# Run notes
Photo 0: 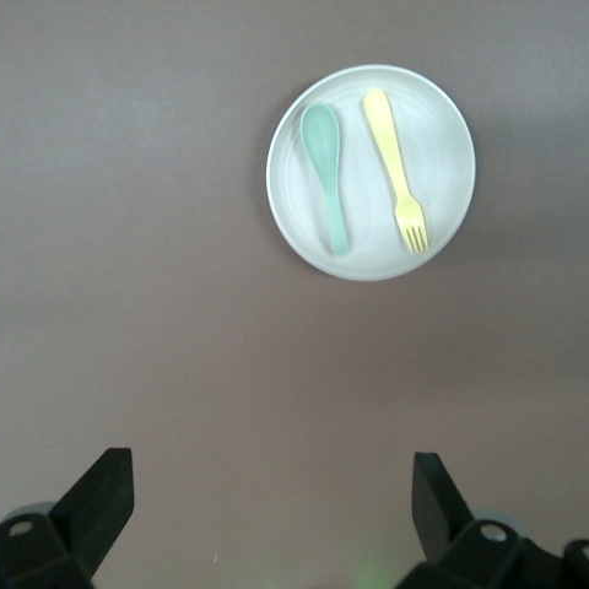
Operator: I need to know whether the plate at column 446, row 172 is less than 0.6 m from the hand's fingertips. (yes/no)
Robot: Yes
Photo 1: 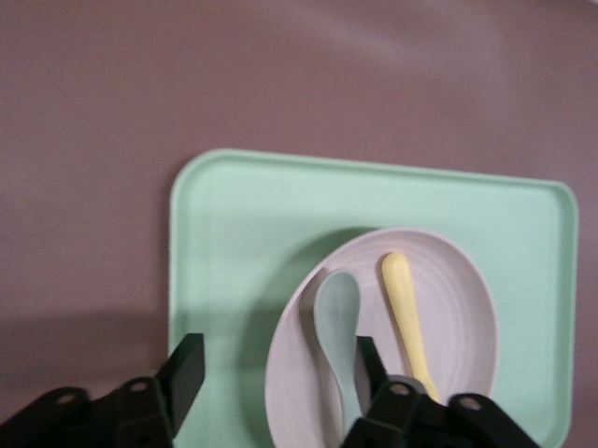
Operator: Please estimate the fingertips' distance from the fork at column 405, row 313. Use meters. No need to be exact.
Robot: 0.13 m
